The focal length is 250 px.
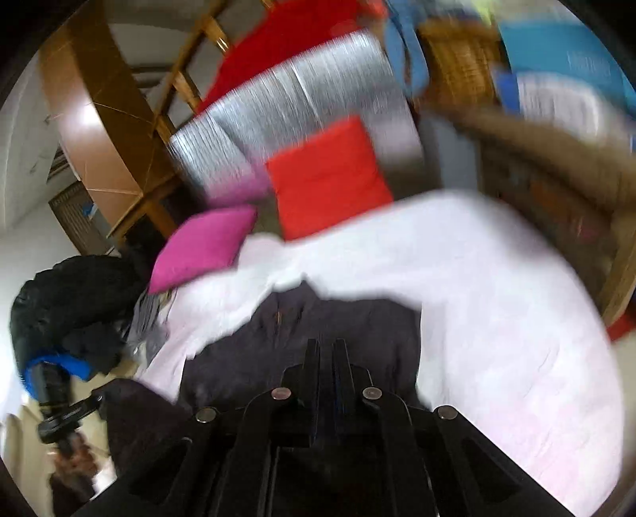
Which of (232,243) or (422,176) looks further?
(422,176)

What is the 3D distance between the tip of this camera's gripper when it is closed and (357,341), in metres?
0.223

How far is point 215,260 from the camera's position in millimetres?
644

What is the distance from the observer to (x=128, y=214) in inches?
31.97

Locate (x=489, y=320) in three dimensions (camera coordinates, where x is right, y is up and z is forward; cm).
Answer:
(25.0, -6.2, 29.8)

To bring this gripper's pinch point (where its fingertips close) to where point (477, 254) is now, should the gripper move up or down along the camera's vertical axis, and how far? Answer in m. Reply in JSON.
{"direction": "up", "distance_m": 0.082}

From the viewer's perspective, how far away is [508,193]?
2.151 ft

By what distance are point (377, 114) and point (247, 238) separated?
0.653 m

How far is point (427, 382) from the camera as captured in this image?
11.64 inches

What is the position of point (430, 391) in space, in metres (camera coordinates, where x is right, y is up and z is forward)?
(0.148, -0.154, 0.284)

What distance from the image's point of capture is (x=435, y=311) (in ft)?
1.183

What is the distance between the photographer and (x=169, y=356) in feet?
2.039

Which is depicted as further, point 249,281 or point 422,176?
point 422,176

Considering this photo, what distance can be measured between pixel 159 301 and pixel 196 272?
0.236 metres

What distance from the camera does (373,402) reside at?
2.86 inches

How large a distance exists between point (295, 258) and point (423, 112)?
73.5 centimetres

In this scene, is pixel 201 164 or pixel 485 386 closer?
pixel 485 386

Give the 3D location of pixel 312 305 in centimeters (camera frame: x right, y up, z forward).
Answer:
(-1.8, -5.0, 46.0)

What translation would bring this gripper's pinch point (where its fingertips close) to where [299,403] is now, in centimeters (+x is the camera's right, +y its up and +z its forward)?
(-0.9, -0.7, -5.2)

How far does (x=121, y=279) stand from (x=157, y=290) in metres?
0.183

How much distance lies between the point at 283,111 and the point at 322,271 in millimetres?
656

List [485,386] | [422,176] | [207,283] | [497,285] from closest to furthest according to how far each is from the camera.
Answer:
[485,386] < [497,285] < [207,283] < [422,176]

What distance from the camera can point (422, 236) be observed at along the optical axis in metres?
0.503

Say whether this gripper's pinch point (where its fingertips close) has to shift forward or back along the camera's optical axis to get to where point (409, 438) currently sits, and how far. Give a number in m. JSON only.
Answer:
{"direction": "back", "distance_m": 0.074}

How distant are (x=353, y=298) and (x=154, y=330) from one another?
73.9 cm

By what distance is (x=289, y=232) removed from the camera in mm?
813

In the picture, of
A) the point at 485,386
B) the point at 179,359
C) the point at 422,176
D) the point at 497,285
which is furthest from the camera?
the point at 422,176
